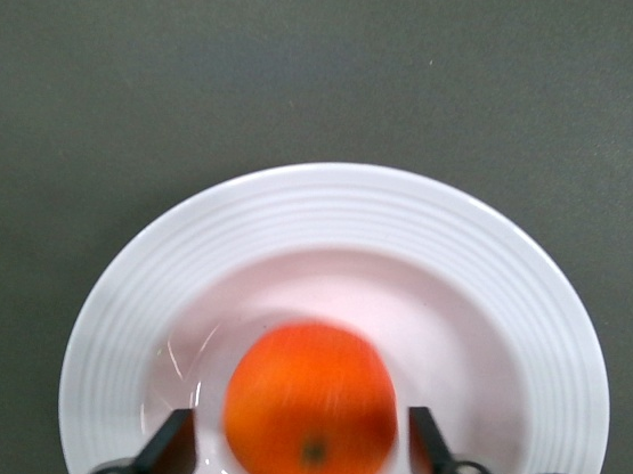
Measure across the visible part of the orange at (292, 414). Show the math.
Actual size ≈ 6.2 cm
Opposite edges: (223, 428), (393, 396)
Size in pixels = sqrt((393 - 223)^2 + (428 - 396)^2) = 173 px
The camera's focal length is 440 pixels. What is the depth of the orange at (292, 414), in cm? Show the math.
Depth = focal length * actual size / size in pixels = 440 * 6.2 / 173 = 15.8 cm
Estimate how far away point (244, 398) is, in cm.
15.2
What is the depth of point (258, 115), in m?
0.18
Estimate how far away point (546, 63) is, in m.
0.17
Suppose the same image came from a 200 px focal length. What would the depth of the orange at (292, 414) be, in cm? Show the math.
Depth = focal length * actual size / size in pixels = 200 * 6.2 / 173 = 7.2 cm
